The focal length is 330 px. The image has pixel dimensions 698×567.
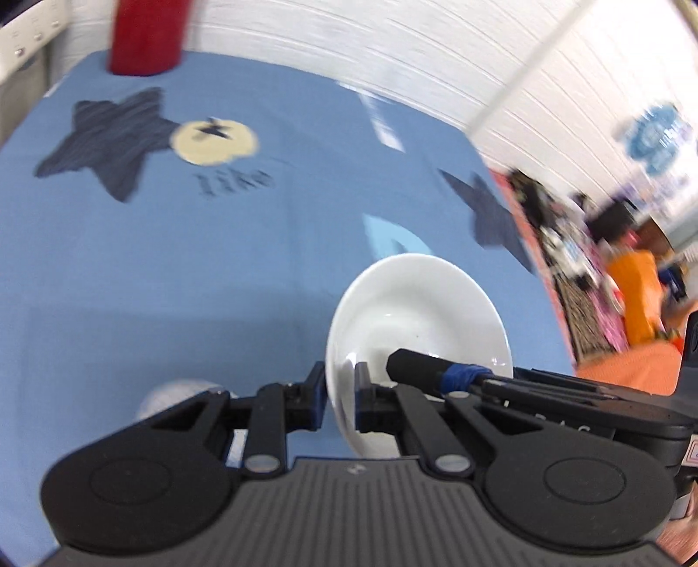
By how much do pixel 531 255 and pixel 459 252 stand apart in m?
0.22

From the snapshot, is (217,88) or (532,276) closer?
(217,88)

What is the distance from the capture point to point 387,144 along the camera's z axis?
501 millimetres

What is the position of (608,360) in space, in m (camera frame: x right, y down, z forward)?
(0.689, 0.195, 0.697)

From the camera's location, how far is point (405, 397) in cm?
9.5

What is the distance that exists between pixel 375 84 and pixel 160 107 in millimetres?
441

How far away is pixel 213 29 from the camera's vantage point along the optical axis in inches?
15.54

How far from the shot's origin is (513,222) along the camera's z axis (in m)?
0.58

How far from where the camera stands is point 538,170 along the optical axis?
90.1 centimetres

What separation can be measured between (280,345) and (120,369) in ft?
0.45

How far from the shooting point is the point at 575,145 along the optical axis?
0.80 metres

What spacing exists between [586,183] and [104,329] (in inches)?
54.68

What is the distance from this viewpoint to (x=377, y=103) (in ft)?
1.88

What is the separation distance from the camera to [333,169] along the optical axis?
1.320ft

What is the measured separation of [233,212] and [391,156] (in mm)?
287

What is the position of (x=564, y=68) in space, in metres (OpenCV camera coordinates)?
(0.506, -0.551, 0.544)

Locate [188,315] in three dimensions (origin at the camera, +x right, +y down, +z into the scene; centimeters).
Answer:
(-13.9, 2.0, 23.8)

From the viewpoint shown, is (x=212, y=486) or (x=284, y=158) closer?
(x=212, y=486)

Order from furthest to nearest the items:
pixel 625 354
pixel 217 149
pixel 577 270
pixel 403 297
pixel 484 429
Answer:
pixel 577 270
pixel 625 354
pixel 217 149
pixel 403 297
pixel 484 429

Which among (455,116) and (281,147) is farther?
(455,116)

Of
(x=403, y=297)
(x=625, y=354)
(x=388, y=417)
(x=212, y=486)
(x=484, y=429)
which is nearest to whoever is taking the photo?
(x=212, y=486)

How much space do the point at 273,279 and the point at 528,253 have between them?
48.1 cm

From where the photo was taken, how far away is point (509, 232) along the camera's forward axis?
0.55m
